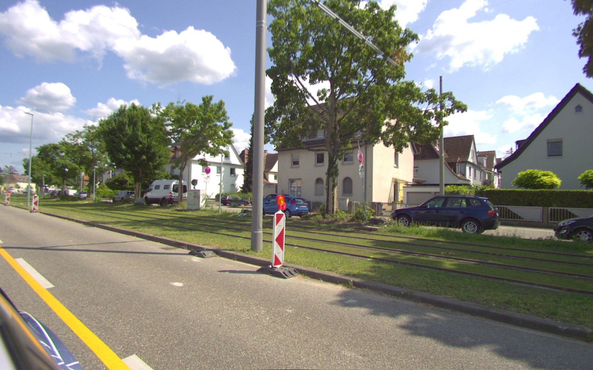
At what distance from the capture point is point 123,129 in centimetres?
3174

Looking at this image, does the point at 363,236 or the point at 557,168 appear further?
the point at 557,168

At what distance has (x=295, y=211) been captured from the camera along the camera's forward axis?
63.1 feet

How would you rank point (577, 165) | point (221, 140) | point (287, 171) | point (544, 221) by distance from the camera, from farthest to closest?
1. point (287, 171)
2. point (221, 140)
3. point (577, 165)
4. point (544, 221)

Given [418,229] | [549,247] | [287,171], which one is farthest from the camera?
[287,171]

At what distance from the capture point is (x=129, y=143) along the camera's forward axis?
105 feet

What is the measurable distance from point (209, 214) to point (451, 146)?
126 feet

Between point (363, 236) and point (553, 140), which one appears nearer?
point (363, 236)

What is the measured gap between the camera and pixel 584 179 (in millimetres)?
18287

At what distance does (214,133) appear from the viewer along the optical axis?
3053 cm

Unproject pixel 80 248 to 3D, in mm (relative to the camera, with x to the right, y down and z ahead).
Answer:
(-5582, 1655, 8145)

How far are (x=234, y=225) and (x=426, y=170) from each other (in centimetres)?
3315

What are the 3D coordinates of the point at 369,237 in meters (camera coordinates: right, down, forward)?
(2.86, 1.92, 11.42)

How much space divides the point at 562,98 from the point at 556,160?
415 centimetres

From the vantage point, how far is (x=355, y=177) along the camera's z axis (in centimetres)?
2917

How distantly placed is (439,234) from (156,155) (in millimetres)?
28900

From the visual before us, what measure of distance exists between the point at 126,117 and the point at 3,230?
23213 mm

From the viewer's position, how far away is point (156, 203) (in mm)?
32735

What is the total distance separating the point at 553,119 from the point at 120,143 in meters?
38.8

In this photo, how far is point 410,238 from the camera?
11116 millimetres

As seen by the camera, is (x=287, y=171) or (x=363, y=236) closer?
(x=363, y=236)

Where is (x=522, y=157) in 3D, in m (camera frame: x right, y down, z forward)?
(17.05, -1.91, 22.81)

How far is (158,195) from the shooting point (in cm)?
3098
